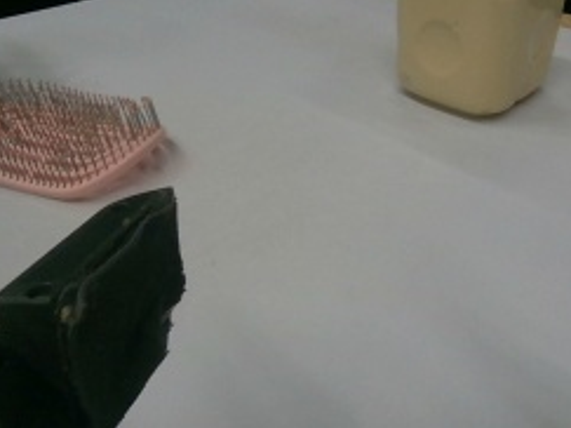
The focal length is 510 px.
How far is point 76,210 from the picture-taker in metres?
0.27

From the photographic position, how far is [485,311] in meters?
0.19

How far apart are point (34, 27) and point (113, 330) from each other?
0.53m

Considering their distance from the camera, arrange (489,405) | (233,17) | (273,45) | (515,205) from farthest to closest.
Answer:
(233,17), (273,45), (515,205), (489,405)

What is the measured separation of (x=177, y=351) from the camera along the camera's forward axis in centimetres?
19.7

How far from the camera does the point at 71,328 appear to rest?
0.07 metres

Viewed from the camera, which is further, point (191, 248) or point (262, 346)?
point (191, 248)

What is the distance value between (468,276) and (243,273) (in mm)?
96

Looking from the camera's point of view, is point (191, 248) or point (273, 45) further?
point (273, 45)

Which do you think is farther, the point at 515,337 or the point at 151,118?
the point at 151,118

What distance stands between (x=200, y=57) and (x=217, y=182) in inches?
7.07

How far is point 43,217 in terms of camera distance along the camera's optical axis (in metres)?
0.27

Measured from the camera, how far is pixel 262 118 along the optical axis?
330 millimetres

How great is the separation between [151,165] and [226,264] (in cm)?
9.9

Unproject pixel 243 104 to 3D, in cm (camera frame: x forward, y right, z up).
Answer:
(34.8, -2.8, 7.4)

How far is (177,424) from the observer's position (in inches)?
6.87

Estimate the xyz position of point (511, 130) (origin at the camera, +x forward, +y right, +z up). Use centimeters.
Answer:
(29.0, 13.5, 5.0)

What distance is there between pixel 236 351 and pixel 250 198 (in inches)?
3.62

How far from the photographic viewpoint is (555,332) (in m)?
0.18

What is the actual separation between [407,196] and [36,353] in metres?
0.21

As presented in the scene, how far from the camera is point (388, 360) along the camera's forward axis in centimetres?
18.2

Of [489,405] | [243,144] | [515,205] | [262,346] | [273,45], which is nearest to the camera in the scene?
[489,405]

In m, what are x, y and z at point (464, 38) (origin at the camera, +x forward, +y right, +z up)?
(0.273, 0.100, 0.098)
